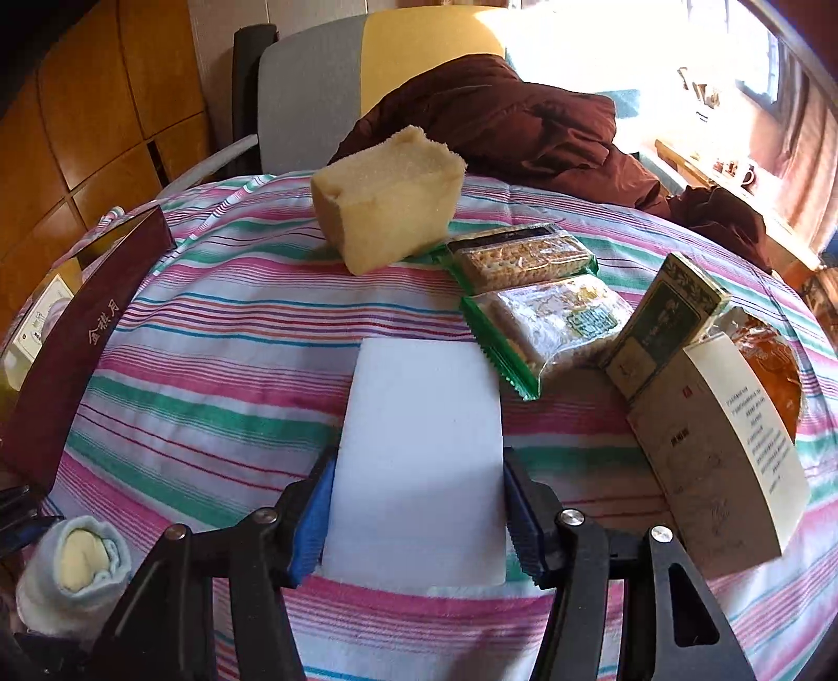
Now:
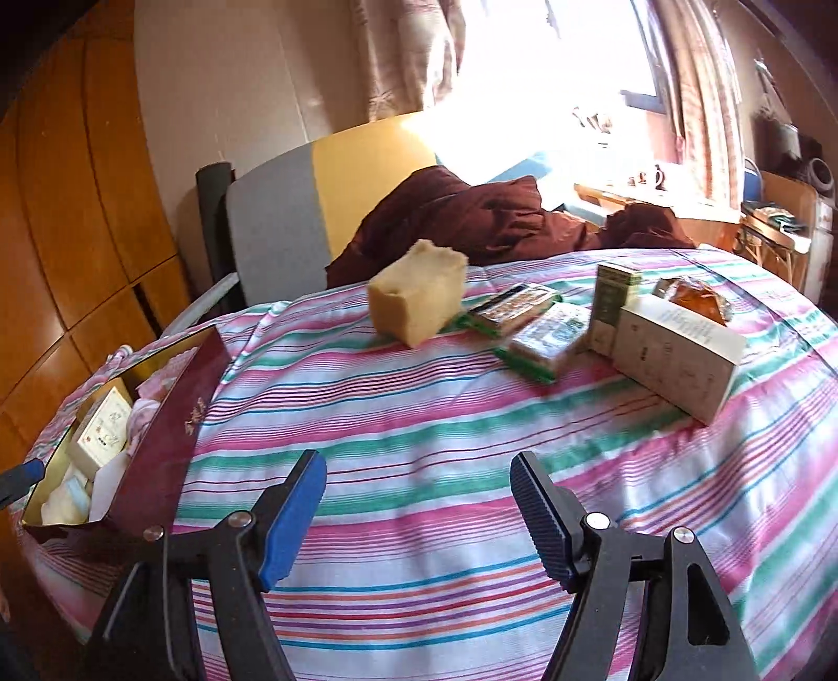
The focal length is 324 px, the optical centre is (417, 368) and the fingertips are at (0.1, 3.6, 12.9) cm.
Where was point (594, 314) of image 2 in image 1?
[635, 326]
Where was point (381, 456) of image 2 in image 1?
[236, 442]
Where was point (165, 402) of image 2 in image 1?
[74, 301]
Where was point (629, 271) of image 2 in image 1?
[714, 289]
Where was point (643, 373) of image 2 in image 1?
[663, 460]
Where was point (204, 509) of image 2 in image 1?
[82, 441]
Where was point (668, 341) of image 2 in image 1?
[721, 449]
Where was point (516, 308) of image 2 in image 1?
[522, 260]
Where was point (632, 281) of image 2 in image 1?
[716, 309]
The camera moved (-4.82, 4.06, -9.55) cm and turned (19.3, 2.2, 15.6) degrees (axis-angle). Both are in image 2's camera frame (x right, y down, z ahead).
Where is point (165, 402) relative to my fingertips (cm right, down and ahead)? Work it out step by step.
Same point in image 1: (74, 301)
Lens distortion: too large to triangulate
Depth ≈ 20.1 cm
Right of the camera ≈ -20.3 cm
Down from the camera ≈ 2.7 cm
From the fingertips = (right, down, depth) - fingertips = (-20.3, 2.7, 20.1) - (0.1, 3.6, 12.9) = (-20.4, -0.9, 7.2) cm
Between the fingers? no
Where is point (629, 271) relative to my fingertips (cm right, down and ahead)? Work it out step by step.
Same point in image 1: (714, 289)
Lens distortion: too large to triangulate
Depth ≈ 19.2 cm
Right of the camera ≈ 15.5 cm
Down from the camera ≈ -7.1 cm
From the fingertips = (right, down, depth) - fingertips = (15.5, -7.1, 19.2) - (0.1, 3.6, 12.9) = (15.4, -10.7, 6.3) cm
Between the fingers? no
